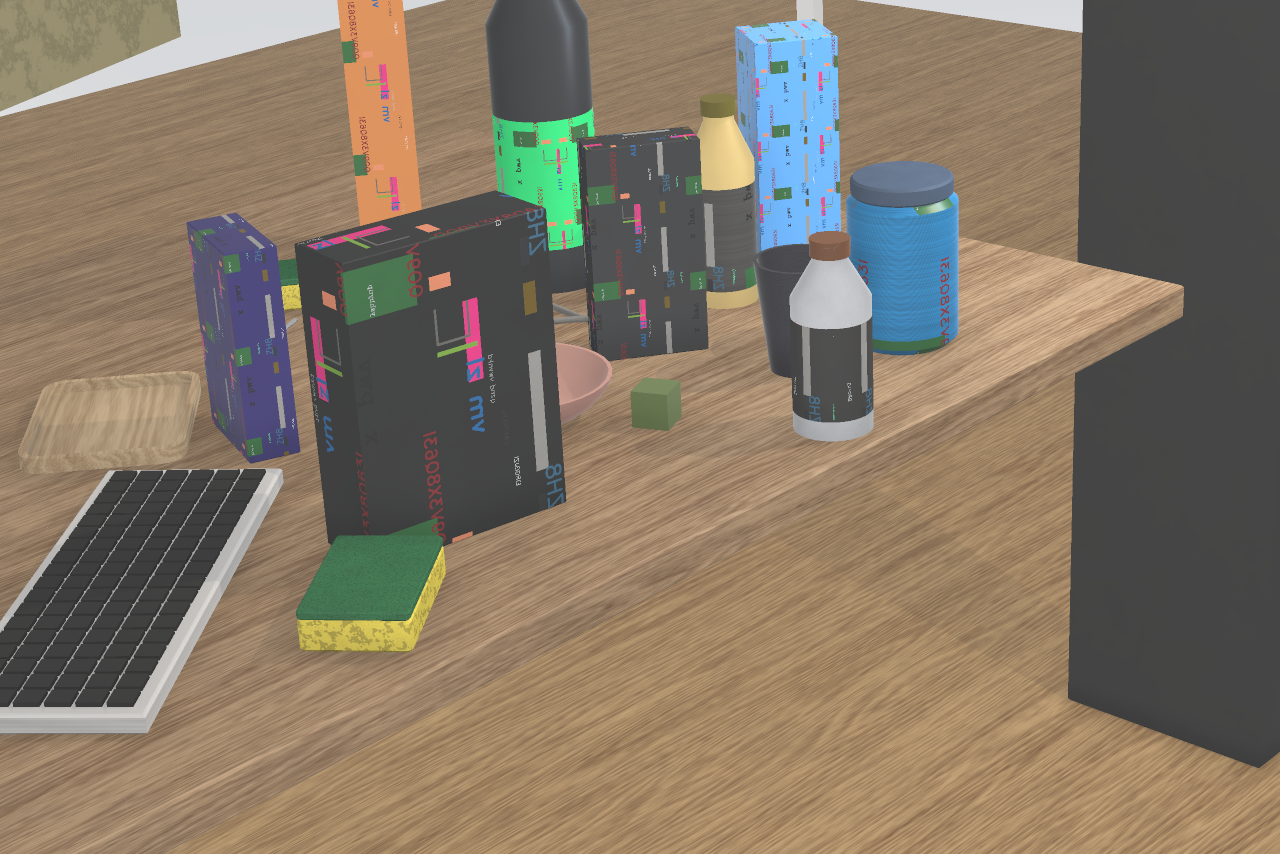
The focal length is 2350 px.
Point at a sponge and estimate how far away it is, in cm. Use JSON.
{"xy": [371, 594], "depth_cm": 147.3}
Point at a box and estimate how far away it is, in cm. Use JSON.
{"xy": [643, 242], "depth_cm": 187.2}
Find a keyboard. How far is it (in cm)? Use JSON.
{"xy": [126, 598], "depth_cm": 151.1}
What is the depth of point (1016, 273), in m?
2.051
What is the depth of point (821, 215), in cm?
203.5
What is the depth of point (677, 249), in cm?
188.1
